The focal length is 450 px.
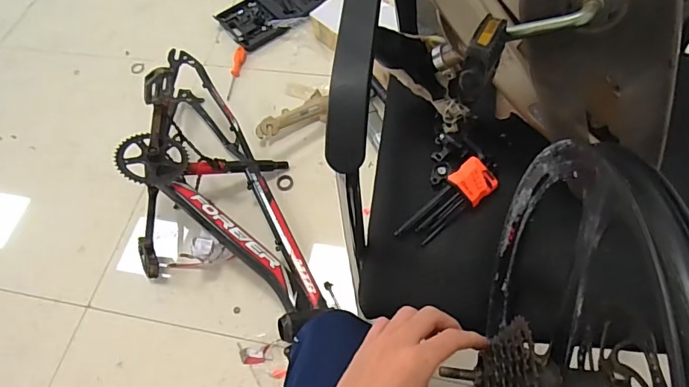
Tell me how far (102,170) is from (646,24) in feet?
4.39

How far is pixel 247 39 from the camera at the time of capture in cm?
146.6

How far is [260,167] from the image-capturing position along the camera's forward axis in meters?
1.18

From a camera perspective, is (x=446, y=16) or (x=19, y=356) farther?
(x=19, y=356)

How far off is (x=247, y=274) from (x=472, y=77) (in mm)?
802

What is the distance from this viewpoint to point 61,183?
1333 mm

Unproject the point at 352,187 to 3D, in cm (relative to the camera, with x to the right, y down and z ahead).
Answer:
(0.9, -0.8, 53.9)

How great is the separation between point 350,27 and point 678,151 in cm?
51.0

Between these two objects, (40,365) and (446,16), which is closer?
(446,16)

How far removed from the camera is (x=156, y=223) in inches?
44.96

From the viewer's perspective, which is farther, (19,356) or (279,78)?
(279,78)

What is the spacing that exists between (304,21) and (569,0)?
1.12m

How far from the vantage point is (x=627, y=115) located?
0.50 m

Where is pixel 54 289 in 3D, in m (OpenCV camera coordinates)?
(-0.721, 0.240, 1.125)

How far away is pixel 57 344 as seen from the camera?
1.06m

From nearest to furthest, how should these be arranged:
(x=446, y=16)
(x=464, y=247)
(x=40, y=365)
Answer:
(x=446, y=16) < (x=464, y=247) < (x=40, y=365)

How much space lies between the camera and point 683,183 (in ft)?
2.08

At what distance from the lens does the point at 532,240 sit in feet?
1.81

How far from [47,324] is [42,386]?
13.9cm

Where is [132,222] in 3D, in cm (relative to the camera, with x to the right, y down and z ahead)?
(-57.1, 7.9, 121.6)

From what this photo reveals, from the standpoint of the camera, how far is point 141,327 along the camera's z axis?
105.6cm

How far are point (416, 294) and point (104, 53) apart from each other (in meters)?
1.42

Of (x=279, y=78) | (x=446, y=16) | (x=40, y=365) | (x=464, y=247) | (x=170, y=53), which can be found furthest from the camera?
(x=279, y=78)
